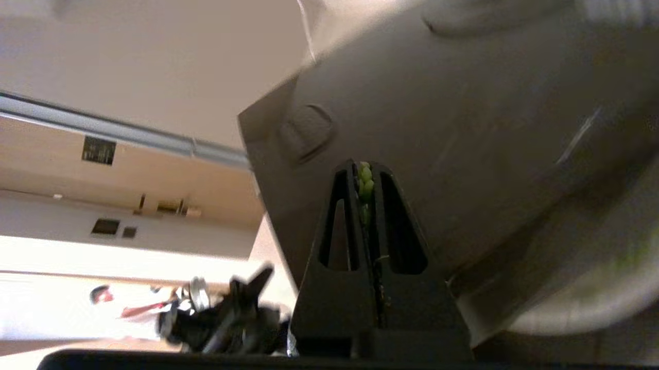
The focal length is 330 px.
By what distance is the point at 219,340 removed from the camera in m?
0.63

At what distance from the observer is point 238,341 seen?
638 mm

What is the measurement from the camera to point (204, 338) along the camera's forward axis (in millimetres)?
635
